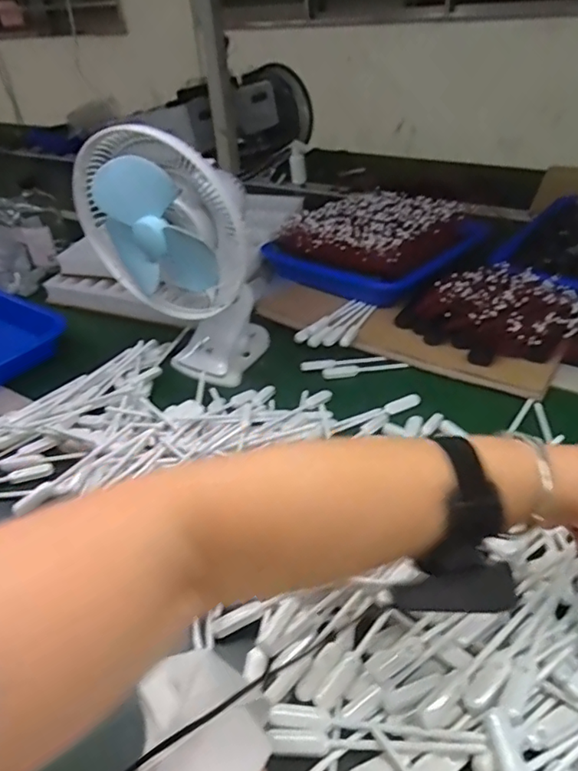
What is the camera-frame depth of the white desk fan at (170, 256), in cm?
66.6
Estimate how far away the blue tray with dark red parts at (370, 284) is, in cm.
91.2
